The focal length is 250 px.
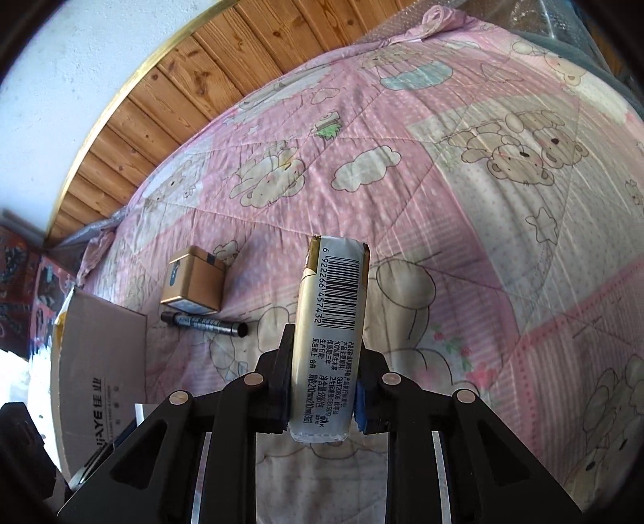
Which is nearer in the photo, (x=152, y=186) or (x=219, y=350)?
(x=219, y=350)

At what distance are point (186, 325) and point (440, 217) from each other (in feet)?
0.823

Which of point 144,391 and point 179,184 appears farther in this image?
point 179,184

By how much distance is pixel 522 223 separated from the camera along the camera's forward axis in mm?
131

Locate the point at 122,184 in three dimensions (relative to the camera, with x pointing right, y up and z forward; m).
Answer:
(-0.516, 0.216, 0.473)

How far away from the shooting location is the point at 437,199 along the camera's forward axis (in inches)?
6.64

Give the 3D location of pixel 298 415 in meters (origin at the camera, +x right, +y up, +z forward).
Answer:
(-0.007, -0.052, 0.076)

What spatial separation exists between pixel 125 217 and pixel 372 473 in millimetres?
744

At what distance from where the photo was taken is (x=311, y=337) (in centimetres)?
8.1

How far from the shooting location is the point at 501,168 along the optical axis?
152mm

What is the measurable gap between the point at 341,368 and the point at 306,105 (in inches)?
14.28

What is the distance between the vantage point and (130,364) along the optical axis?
22.7cm

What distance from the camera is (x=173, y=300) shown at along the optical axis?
0.193 metres

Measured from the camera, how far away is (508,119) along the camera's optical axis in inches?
6.36

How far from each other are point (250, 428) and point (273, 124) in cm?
37.5

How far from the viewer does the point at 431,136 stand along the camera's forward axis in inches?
7.67

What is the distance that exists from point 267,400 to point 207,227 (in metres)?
0.264

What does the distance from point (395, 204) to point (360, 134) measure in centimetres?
10.7

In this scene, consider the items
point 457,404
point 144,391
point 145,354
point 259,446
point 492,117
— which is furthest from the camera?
point 145,354

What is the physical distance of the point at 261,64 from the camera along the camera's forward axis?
1.140 ft

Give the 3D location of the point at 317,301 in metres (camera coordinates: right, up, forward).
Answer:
(0.000, -0.012, 0.084)

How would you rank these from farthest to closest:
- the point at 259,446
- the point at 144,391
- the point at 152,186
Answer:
the point at 152,186 → the point at 144,391 → the point at 259,446

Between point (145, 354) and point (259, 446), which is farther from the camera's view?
point (145, 354)
